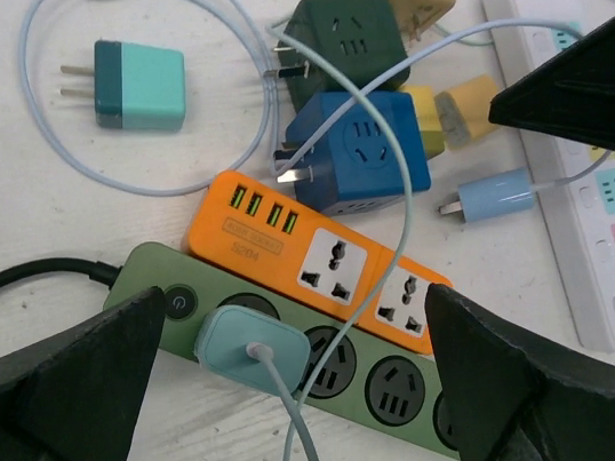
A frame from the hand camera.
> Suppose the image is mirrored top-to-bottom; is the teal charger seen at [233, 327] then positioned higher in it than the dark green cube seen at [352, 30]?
Yes
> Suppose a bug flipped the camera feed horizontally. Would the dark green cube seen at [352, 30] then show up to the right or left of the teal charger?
Left
